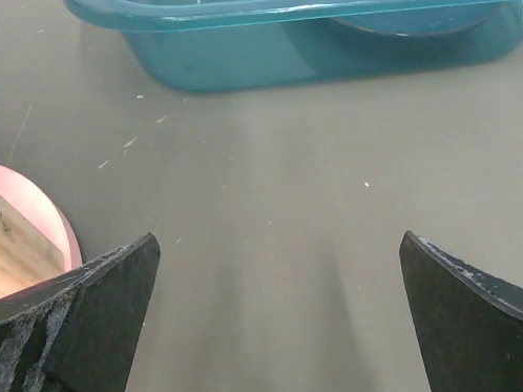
Is the teal bin at (322, 38) less than 10cm out from the lens?
1: Yes
2: No
-> 2: No
Depth of point (137, 368) from the viewer?
1: 21cm
2: 69cm
3: 11cm
4: 38cm
-> 1: 21cm
With point (35, 208) as zero, what's the depth of point (305, 63)?
1: 1cm
2: 2cm
3: 6cm
4: 3cm
-> 3: 6cm
Need to know if point (235, 349) is further from the camera than point (442, 274).
1: Yes
2: No
-> 1: Yes
Give me the range from the camera to point (38, 107).
1: 64cm
2: 30cm
-> 2: 30cm
Along the viewing direction, how far away is point (235, 208)?
1: 63cm
2: 99cm
3: 40cm
4: 25cm
-> 4: 25cm
